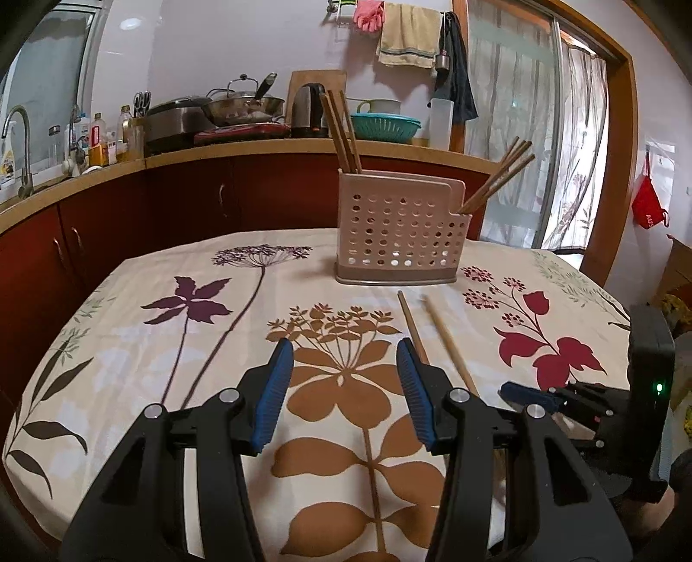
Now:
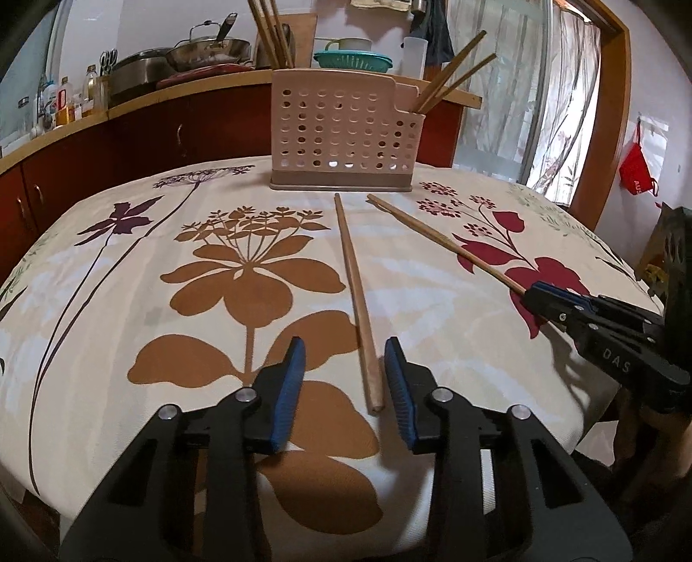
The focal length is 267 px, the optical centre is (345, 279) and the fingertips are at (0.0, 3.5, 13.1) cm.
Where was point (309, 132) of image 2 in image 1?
[376, 235]
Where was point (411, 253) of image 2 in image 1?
[465, 352]
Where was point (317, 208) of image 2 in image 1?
[385, 308]
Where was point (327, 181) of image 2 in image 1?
[388, 277]
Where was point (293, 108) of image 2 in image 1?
[363, 212]
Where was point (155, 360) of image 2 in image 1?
[292, 458]
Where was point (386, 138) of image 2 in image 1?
[439, 239]
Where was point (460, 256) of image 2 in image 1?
[501, 351]
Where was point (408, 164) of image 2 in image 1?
[455, 259]
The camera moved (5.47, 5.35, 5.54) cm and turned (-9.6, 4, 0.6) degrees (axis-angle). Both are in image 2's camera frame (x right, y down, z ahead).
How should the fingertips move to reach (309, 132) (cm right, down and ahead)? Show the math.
Match in image 1: (376, 235)
Lens distortion: too large to triangulate
Depth by eye: about 26.4 cm
Right of the camera: about -3.9 cm
Down from the camera: about -16.3 cm
Offset = (right, down, depth) - fingertips = (-3.9, -16.3, 26.4) - (0.0, 3.5, 13.1) = (-3.9, -19.8, 13.3) cm
Would closing now pinch that exact spot? no
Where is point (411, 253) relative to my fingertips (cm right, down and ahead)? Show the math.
Match in image 1: (465, 352)
Lens distortion: too large to triangulate
Depth by eye: about 21.2 cm
Right of the camera: about 5.4 cm
Down from the camera: about -2.1 cm
Offset = (right, down, depth) - fingertips = (5.4, -2.1, 21.2) - (0.0, 3.5, 13.1) = (5.4, -5.6, 8.1) cm
Would closing now pinch that exact spot? no
